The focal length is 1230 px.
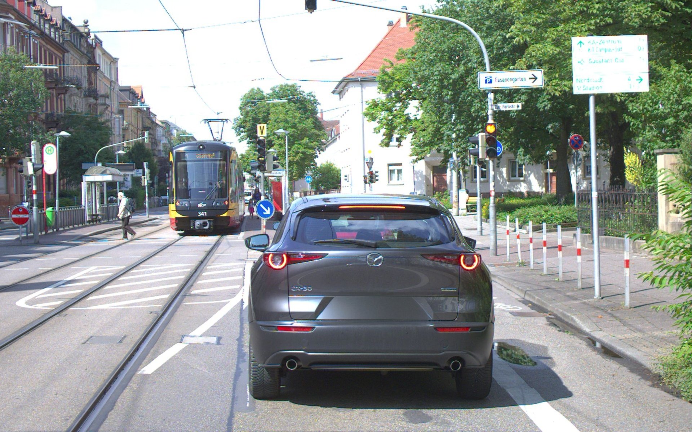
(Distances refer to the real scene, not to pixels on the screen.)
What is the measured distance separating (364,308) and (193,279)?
13277 mm

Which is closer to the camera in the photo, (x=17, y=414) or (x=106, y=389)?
(x=17, y=414)

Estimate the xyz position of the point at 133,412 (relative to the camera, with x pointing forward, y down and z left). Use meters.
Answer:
(8.76, 1.42, 1.49)

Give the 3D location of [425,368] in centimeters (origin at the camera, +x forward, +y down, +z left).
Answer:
(847, 107, -56)

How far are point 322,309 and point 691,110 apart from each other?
1756 centimetres

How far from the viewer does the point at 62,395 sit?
936cm

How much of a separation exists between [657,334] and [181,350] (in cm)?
524

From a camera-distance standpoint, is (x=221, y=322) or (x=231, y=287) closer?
(x=221, y=322)

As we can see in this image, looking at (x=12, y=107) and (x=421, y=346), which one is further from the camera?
(x=12, y=107)

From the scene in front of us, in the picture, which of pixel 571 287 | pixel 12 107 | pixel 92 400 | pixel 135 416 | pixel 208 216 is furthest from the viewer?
pixel 12 107

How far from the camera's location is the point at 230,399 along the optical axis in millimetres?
9308

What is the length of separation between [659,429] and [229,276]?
14645 millimetres

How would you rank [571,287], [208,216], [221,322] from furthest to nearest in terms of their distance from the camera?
[208,216]
[571,287]
[221,322]

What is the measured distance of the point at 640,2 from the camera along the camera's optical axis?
3358 cm

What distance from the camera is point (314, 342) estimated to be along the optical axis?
8.41 m

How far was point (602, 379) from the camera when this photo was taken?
10543mm

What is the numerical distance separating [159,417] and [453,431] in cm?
198

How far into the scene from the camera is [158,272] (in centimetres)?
2379

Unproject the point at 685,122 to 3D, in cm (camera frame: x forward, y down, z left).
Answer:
(2324, -167, -644)

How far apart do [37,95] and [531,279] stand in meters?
55.4

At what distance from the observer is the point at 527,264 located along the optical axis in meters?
24.1

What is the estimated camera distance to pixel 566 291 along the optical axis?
18.3 meters

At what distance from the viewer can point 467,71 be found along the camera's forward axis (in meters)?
47.8
